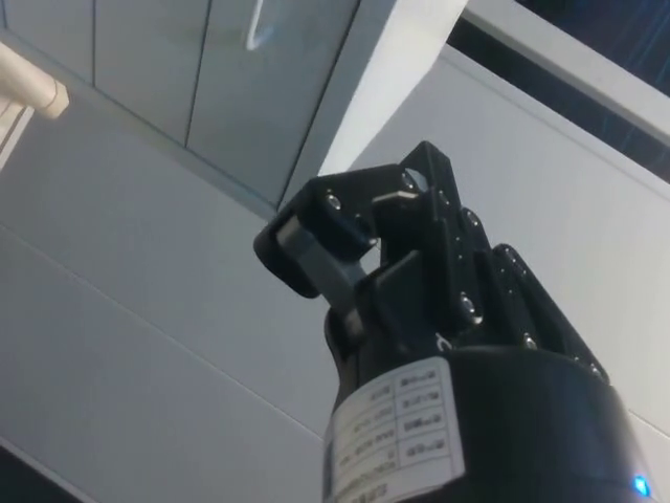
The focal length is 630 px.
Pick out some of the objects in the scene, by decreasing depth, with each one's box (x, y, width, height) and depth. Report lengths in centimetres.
1. beige cylindrical object: [0, 44, 69, 74], 59.1 cm
2. gray cabinet: [4, 0, 89, 83], 42.2 cm
3. gray cabinet: [95, 0, 112, 145], 39.6 cm
4. gray cabinet: [187, 0, 170, 204], 35.7 cm

